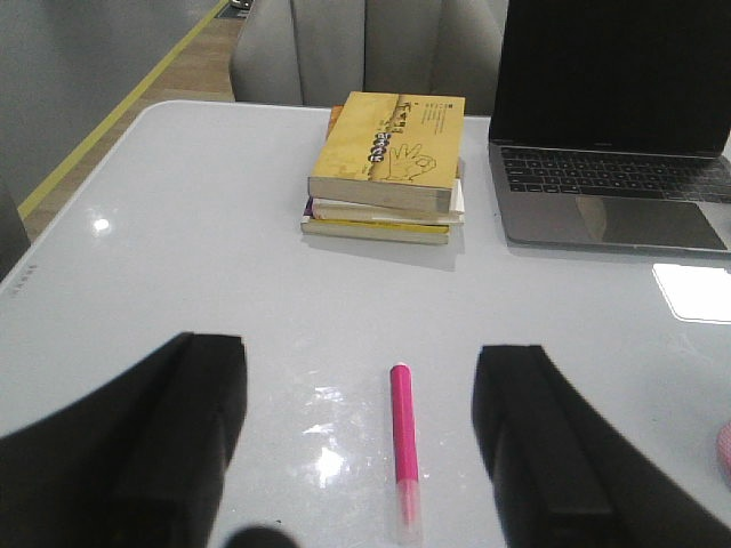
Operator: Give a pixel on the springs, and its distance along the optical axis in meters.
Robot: Can't see any springs.
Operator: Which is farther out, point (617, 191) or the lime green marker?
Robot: Not in the image.
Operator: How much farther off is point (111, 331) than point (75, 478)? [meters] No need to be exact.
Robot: 0.41 m.
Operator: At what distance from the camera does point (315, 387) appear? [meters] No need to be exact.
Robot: 0.44 m.
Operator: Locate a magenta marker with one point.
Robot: (400, 428)
